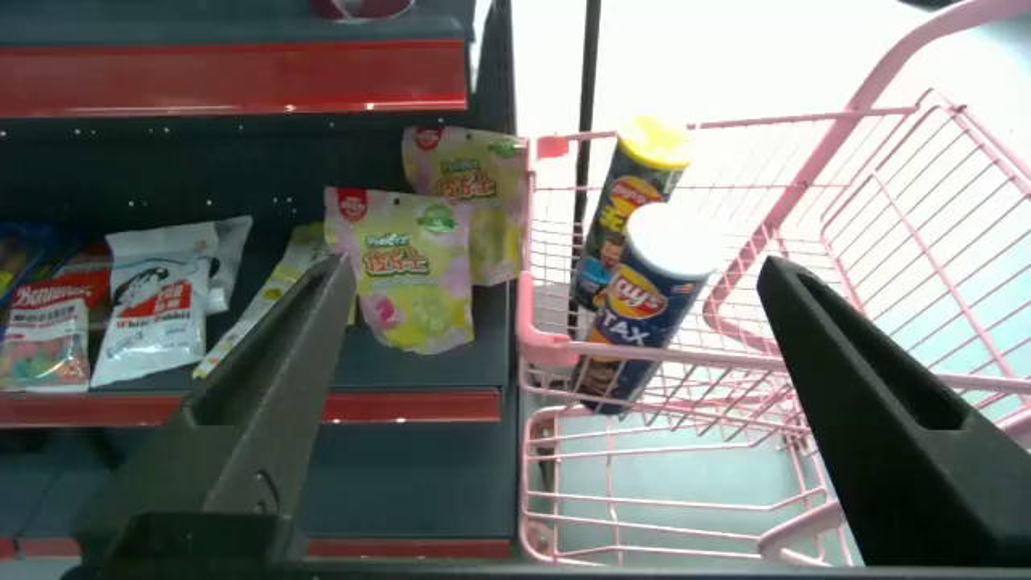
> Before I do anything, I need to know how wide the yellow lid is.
5.9 cm
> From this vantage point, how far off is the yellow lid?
44.2 cm
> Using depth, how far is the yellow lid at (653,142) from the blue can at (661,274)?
14.6 cm
